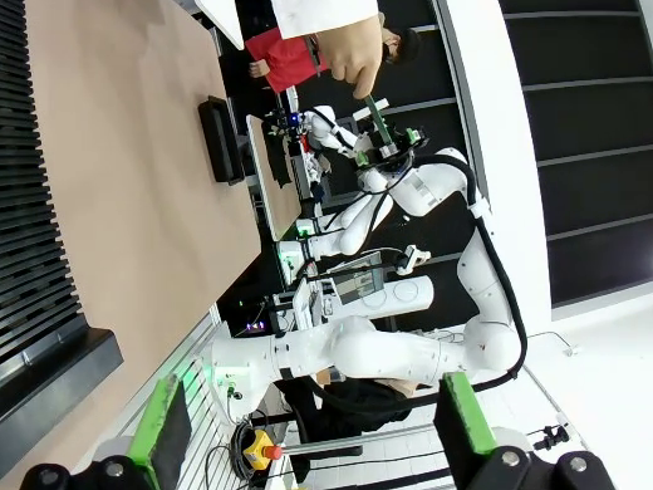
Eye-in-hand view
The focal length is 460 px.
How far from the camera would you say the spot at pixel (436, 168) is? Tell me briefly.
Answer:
From where the picture was taken, the spot at pixel (436, 168) is about 98.2 cm away.
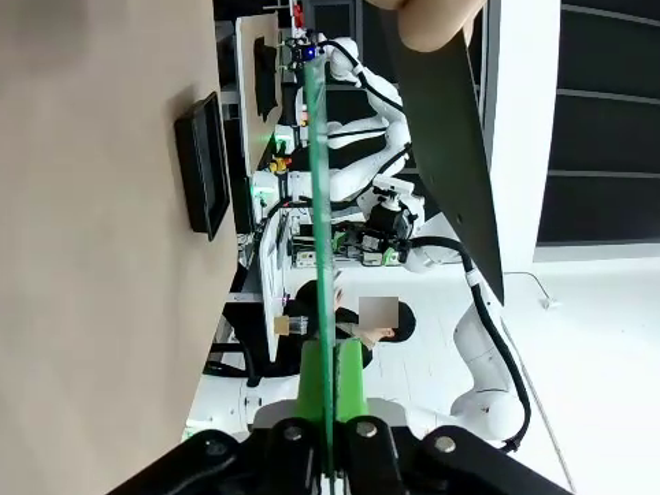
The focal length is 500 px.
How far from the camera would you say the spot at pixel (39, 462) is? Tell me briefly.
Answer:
From where the picture was taken, the spot at pixel (39, 462) is about 27.6 cm away.
